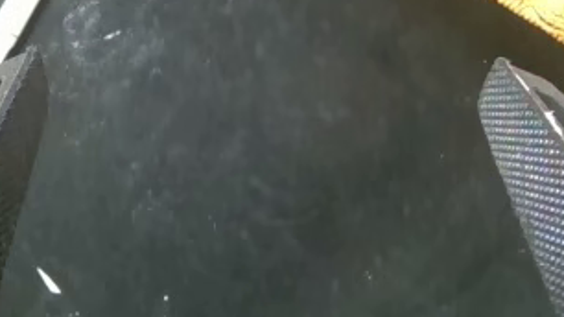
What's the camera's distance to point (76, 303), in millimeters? Estimated at 333 millimeters.
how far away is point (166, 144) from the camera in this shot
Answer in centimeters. Around 33.5 centimeters.
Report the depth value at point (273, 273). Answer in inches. Close to 12.1 inches.
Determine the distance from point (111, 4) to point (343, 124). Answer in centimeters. Just about 16.6 centimeters.
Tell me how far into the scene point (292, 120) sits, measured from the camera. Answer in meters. It's about 0.318 meters away.
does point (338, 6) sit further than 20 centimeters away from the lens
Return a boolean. true
